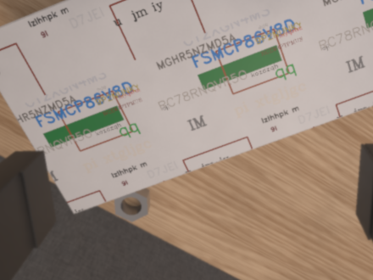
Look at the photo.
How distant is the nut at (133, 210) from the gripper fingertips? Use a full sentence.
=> The nut at (133, 210) lies roughly 10.2 inches from the fingertips.
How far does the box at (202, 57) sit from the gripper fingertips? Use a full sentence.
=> Right now, the box is 5.7 inches from the gripper tips.
